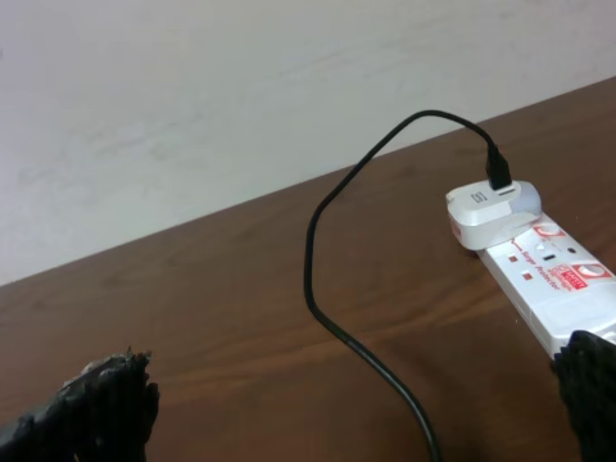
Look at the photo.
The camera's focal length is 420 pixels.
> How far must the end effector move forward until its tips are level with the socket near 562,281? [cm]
The socket near 562,281: 17.0 centimetres.
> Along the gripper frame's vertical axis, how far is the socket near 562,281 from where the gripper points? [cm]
The up/down move of the end effector in its own frame that lines it up with the socket near 562,281 is 7.8 centimetres down.
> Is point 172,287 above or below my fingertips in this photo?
Point 172,287 appears above the fingertips in the photo.
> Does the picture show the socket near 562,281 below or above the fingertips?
In the picture, the socket near 562,281 is above the fingertips.
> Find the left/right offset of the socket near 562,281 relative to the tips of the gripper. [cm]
15.0 centimetres right to line up with the socket near 562,281.
